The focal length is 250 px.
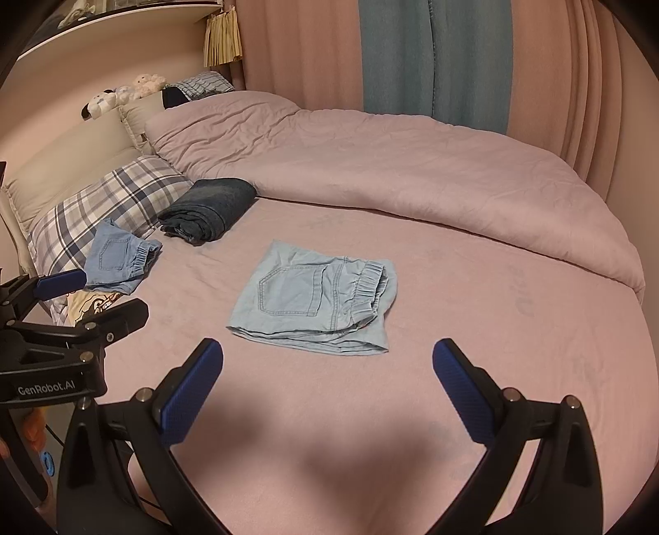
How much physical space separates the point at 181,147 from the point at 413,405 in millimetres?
950

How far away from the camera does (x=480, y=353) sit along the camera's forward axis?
0.27m

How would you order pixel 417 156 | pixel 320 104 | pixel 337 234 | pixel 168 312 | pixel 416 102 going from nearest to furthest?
pixel 168 312 → pixel 337 234 → pixel 417 156 → pixel 416 102 → pixel 320 104

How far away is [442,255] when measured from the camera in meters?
0.42

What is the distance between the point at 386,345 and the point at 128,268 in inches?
21.05

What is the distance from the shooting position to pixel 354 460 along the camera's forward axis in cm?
19.9

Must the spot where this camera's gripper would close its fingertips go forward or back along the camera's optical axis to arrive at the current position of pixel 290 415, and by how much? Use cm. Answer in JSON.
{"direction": "forward", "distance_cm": 11.3}

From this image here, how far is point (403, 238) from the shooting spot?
467mm

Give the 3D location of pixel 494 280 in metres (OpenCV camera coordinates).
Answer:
(0.276, 0.025, 0.360)

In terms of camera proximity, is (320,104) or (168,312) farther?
(320,104)

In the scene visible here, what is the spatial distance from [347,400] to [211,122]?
99.2 cm

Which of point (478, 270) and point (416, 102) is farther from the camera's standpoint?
point (416, 102)

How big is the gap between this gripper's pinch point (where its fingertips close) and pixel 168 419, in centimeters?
9.0

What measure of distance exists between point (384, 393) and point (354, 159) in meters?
0.56

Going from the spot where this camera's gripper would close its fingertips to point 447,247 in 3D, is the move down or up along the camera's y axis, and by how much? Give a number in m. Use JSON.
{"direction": "up", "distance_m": 0.069}

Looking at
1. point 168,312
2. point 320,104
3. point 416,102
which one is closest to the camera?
point 168,312

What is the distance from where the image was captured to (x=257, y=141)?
2.765ft

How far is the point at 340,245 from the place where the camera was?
1.556ft

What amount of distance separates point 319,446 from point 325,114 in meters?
1.16

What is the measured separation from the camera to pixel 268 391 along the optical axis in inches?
10.40

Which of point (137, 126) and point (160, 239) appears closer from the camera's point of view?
point (160, 239)

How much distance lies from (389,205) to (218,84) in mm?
1200

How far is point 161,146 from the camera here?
680 millimetres

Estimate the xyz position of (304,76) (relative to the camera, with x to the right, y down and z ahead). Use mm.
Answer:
(-133, -962, 1025)

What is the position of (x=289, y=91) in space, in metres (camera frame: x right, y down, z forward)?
(-0.218, -0.936, 1.119)

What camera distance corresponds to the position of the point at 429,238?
18.06 inches

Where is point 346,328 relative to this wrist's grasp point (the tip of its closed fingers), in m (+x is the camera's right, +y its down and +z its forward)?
(0.020, 0.044, 0.188)
